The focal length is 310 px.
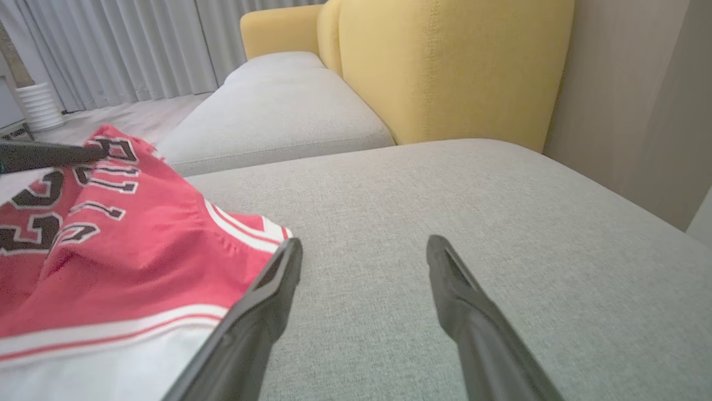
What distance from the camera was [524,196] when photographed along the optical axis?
0.330 m

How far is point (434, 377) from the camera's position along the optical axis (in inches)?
6.85

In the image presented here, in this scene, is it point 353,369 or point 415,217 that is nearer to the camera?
point 353,369

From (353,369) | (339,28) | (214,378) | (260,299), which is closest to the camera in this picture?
(214,378)

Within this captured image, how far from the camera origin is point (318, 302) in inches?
8.71

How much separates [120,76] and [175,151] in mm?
3558

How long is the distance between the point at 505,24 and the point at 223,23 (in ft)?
11.498

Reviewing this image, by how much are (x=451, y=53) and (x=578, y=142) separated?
31.9 centimetres

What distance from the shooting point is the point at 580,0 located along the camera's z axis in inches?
22.32

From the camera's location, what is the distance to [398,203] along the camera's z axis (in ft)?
1.067

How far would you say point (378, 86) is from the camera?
34.62 inches

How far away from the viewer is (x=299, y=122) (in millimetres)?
731

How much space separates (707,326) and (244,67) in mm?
2231

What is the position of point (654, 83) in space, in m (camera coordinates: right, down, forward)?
(0.469, -0.185, 0.476)

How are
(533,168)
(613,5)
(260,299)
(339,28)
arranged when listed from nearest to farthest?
(260,299), (533,168), (613,5), (339,28)

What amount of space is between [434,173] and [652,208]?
0.500 m

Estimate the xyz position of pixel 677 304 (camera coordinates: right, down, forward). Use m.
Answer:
(0.226, 0.073, 0.201)

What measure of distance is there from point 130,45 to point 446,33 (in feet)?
12.507

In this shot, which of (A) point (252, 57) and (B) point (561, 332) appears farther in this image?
(A) point (252, 57)

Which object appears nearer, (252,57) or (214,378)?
(214,378)

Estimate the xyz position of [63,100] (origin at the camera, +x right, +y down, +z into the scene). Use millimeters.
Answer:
(-3066, -1048, 3243)

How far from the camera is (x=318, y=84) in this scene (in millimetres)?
1109

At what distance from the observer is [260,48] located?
8.714 feet
